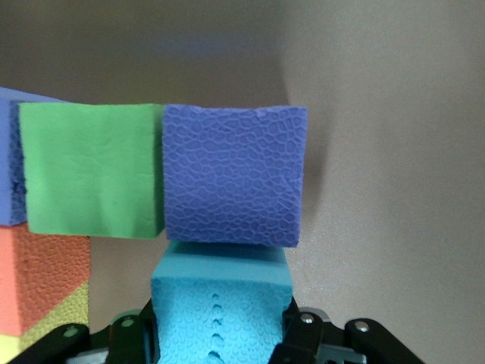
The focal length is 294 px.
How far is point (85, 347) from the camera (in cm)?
10.5
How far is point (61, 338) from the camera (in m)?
0.101
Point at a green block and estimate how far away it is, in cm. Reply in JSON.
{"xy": [91, 170], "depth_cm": 12.4}
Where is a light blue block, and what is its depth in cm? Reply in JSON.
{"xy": [220, 307], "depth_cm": 12.1}
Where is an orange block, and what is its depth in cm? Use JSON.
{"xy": [39, 277], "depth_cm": 15.4}
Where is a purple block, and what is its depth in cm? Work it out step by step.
Pixel: (234, 174)
Edges: (164, 174), (302, 176)
Apparent size = √((302 − 164)² + (176 − 174)²) = 138 px
Actual size ≈ 5.7 cm
Depth = focal length × actual size / apparent size = 294 × 5.7 / 138 = 12.1 cm
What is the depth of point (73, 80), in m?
0.182
